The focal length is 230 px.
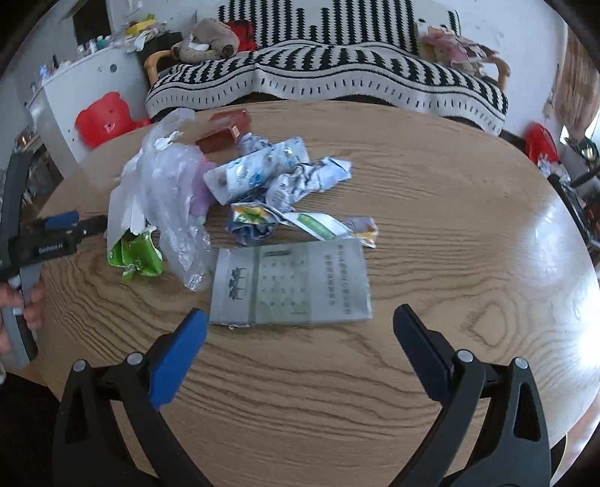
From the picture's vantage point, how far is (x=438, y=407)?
9.9cm

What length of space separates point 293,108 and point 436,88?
656 mm

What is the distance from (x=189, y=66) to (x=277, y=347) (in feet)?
3.986

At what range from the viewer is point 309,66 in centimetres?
64.3

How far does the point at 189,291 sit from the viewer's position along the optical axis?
0.521 feet

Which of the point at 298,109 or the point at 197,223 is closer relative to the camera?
the point at 197,223

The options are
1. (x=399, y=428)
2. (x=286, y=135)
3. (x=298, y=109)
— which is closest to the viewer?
(x=399, y=428)

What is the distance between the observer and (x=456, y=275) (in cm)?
15.2

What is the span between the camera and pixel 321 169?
18.4cm

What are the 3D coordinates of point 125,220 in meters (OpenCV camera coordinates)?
(-0.138, -0.020, 0.141)

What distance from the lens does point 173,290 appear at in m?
0.160

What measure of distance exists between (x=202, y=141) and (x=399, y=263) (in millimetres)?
269

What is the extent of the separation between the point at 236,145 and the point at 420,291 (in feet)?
0.870

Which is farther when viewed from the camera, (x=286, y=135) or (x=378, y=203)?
(x=286, y=135)

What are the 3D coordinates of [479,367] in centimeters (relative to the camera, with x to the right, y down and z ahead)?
(6.3, 4.3, 5.4)

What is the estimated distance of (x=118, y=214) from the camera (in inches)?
5.77

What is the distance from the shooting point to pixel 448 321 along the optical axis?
0.433 ft

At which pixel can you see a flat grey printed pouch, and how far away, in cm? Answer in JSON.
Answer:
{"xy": [293, 283], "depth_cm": 14.5}
